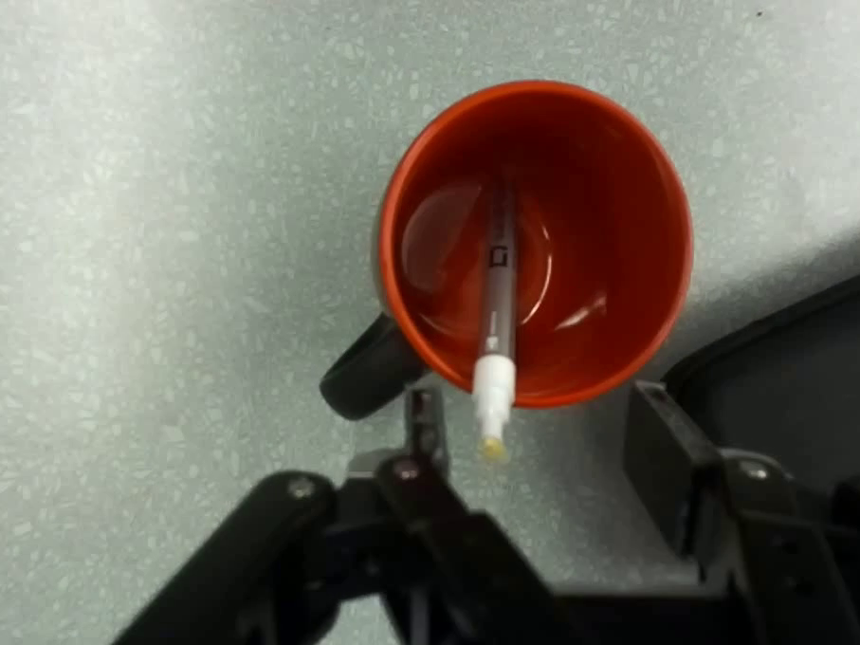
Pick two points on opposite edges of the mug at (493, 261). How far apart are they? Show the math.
True span ~ 8.6 cm
Opposite edges: (379, 223), (672, 323)
Span in the image = sqrt((672 - 379)**2 + (323 - 223)**2) = 310 px
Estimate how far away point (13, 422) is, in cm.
25.4
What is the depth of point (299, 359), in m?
0.27
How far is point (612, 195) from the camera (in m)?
0.22
